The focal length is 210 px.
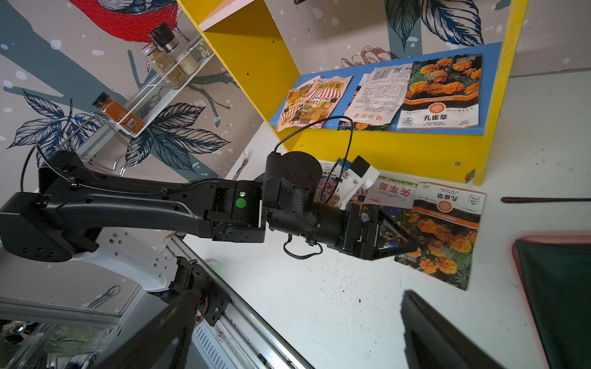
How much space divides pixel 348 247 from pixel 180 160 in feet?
2.387

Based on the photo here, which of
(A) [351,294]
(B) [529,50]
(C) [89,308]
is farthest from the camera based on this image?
(C) [89,308]

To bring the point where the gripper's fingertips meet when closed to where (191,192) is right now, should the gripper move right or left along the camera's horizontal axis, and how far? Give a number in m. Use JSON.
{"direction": "left", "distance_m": 0.141}

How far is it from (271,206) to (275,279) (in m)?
0.292

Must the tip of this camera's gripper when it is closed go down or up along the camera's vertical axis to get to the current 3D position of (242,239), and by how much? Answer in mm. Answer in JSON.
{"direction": "down", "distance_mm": 23}

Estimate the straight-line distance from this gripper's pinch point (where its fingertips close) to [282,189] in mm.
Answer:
169

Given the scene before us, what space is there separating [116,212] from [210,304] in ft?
1.308

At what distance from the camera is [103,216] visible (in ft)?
0.807

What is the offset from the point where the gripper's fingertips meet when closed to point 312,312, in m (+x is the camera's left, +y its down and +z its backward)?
(-0.033, 0.198, -0.329)

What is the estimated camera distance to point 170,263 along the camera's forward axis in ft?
1.565

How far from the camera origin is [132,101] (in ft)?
1.993

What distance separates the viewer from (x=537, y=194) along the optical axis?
0.351 meters

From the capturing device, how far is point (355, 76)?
1.733ft

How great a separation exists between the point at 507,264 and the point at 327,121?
1.295 feet

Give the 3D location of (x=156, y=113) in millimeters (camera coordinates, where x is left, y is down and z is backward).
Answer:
(405, -187, -597)

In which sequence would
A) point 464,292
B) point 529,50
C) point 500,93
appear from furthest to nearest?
point 529,50, point 464,292, point 500,93

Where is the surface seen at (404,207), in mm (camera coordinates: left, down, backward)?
(-230, 50, -443)

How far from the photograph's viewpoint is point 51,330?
587 mm

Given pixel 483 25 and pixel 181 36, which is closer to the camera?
pixel 483 25

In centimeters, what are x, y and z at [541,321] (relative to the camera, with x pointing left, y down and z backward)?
(-32.7, 17.4, -27.7)

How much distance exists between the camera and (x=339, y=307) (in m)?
0.405

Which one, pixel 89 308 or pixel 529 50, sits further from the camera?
pixel 89 308

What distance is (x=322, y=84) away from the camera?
577mm

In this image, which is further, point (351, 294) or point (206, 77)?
point (206, 77)

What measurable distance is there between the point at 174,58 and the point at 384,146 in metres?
0.649

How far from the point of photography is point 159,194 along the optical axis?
26.5 centimetres

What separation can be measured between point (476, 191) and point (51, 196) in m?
0.639
